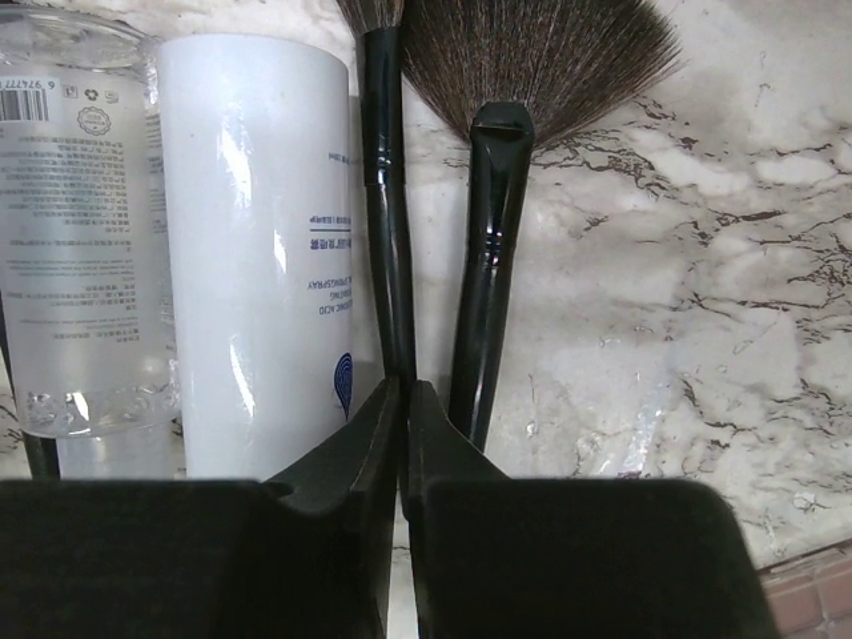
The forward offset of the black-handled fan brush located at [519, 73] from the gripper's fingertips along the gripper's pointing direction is 2.6 in.
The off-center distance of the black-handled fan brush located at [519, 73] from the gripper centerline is 1.3 in right.
